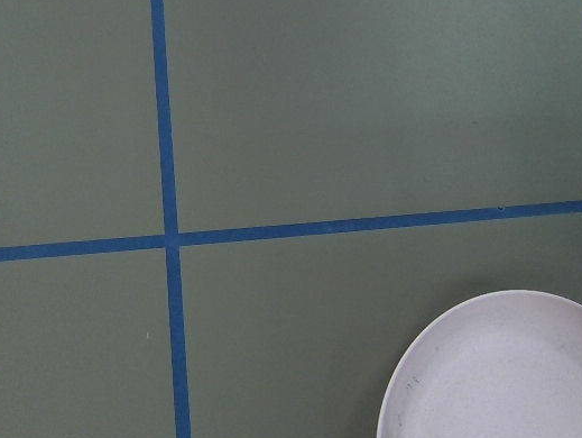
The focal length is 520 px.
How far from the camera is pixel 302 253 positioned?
0.399 metres

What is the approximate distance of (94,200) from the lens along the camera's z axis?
388mm

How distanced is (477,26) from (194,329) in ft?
1.163

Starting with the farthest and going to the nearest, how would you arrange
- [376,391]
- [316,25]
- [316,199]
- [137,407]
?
[316,25]
[316,199]
[376,391]
[137,407]

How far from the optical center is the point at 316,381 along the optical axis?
38.0 cm

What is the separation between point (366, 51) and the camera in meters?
0.443

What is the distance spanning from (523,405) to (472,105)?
24.4 cm

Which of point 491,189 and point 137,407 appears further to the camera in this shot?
point 491,189

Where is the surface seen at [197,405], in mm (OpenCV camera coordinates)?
(-65, 131, 365)

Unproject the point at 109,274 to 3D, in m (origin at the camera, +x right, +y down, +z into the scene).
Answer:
(-0.132, 0.040, 0.378)

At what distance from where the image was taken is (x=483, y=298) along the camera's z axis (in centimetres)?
37.7

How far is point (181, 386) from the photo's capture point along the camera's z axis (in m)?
0.366

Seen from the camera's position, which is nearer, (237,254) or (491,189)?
(237,254)

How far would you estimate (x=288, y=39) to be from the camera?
1.431ft

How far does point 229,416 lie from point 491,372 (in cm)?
19.5

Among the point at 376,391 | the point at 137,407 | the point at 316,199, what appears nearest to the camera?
the point at 137,407

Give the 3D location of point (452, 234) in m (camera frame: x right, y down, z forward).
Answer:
(0.129, 0.012, 0.418)

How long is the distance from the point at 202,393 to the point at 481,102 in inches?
12.88

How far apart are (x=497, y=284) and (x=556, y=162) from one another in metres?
0.122

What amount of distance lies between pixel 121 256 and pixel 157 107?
0.120 m

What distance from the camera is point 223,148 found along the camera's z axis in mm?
409

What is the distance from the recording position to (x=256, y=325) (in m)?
0.383

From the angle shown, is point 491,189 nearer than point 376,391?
No
